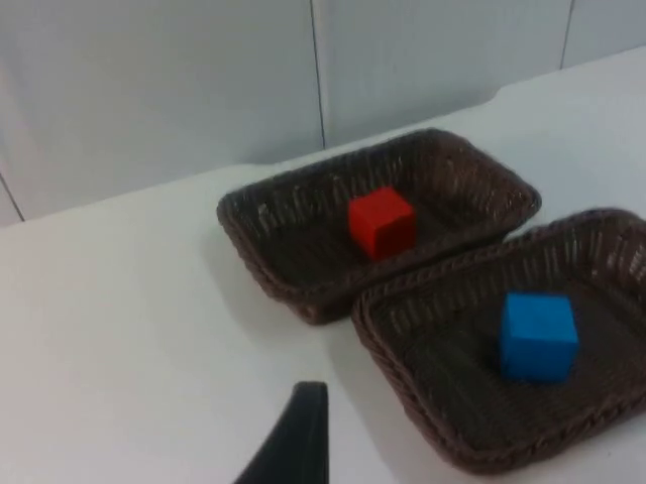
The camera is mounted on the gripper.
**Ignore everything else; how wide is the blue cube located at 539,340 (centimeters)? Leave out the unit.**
6.0

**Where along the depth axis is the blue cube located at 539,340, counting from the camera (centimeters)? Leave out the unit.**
47.8

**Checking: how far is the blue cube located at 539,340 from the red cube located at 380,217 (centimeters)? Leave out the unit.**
19.5

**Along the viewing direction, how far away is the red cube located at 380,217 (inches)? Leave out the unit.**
23.7

